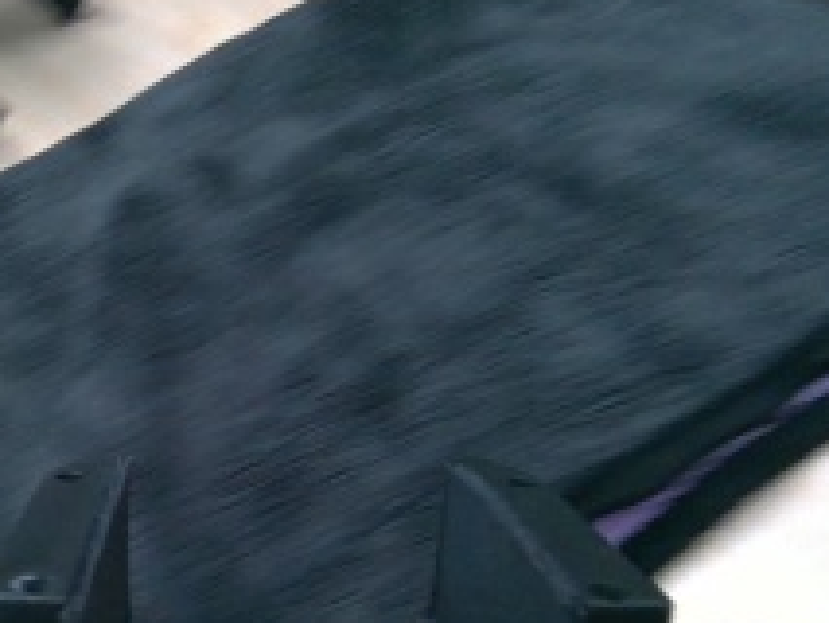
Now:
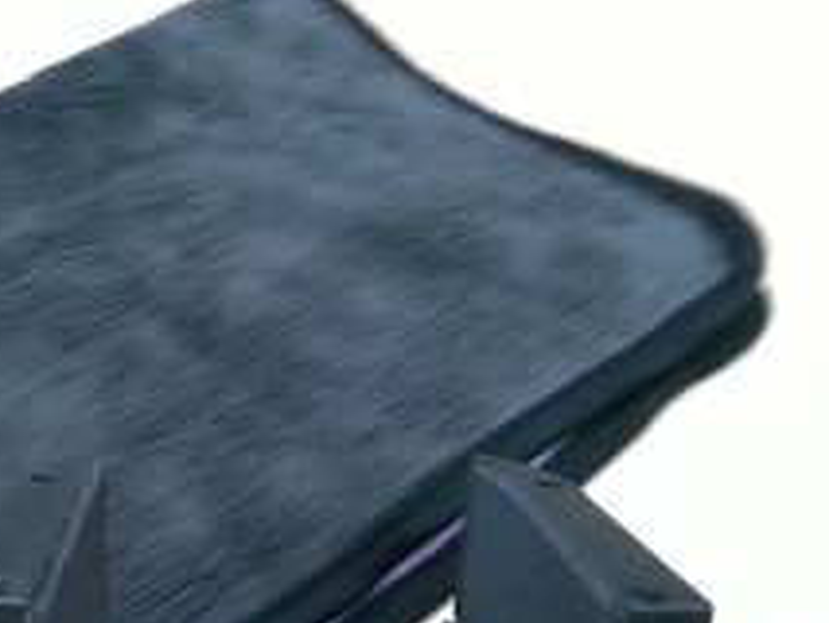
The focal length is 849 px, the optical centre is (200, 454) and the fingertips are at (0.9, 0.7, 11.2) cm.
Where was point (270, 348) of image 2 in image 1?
[647, 203]
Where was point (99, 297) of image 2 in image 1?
[463, 163]
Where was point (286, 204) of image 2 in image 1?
[637, 81]
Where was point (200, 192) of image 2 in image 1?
[545, 74]
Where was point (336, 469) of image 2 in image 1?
[739, 302]
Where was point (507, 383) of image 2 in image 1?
out of view
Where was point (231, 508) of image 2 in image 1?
[638, 333]
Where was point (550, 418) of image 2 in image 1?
out of view
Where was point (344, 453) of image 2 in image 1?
[744, 289]
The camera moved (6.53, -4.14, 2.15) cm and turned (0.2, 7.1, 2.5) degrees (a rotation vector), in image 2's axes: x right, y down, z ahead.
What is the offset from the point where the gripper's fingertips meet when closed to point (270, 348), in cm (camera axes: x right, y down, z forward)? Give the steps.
In image 1: (647, 203)
Lens distortion: small
With the camera's turn undone = (647, 203) rotated by (-0.2, -7.1, -2.5) degrees = (509, 204)
Parallax in x = 509 - 270 = 239 px
Pixels from centre = 509 - 200 = 309 px
Depth = (focal length * move right - pixels from centre * move ahead) / parallax = (849 * 6.53 - 309 * 2.15) / 239 = (5543.97 - 664.35) / 239 = 4879.62 / 239 = 20.4 cm
Right of the camera = (x - centre x) * depth / focal length = (270 - 200) * 20.4 / 849 = 1.7 cm
Down from the camera = (y - centre y) * depth / focal length = (348 - 454) * 20.4 / 849 = -2.5 cm
Offset = (right, down, depth) - fingertips = (1.7, -2.5, 20.4) - (0.9, 0.7, 11.2) = (0.8, -3.2, 9.2) cm
Between the fingers? no
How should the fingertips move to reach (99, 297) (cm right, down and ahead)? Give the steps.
In image 1: (463, 163)
Lens distortion: small
With the camera's turn undone = (463, 163) rotated by (-0.2, -7.1, -2.5) degrees = (339, 166)
Parallax in x = 339 - 99 = 240 px
Pixels from centre = 339 - 200 = 139 px
Depth = (focal length * move right - pixels from centre * move ahead) / parallax = (849 * 6.53 - 139 * 2.15) / 240 = (5543.97 - 298.85) / 240 = 5245.12 / 240 = 21.9 cm
Right of the camera = (x - centre x) * depth / focal length = (99 - 200) * 21.9 / 849 = -2.6 cm
Down from the camera = (y - centre y) * depth / focal length = (297 - 454) * 21.9 / 849 = -4.0 cm
Offset = (right, down, depth) - fingertips = (-2.6, -4.0, 21.9) - (0.9, 0.7, 11.2) = (-3.5, -4.7, 10.7) cm
Between the fingers? no
